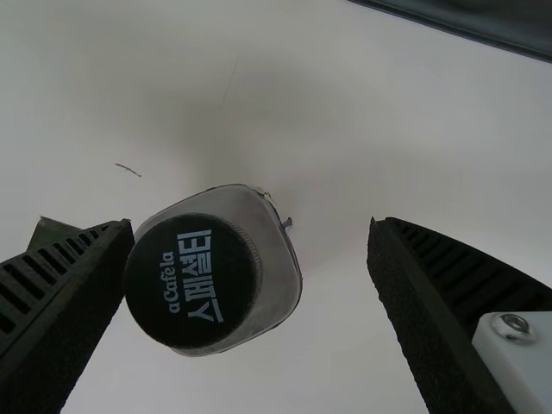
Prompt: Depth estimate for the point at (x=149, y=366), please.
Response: 247 mm.

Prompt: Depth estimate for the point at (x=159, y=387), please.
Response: 245 mm.

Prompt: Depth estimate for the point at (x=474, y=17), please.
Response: 271 mm.

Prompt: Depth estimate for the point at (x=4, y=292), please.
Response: 75 mm.

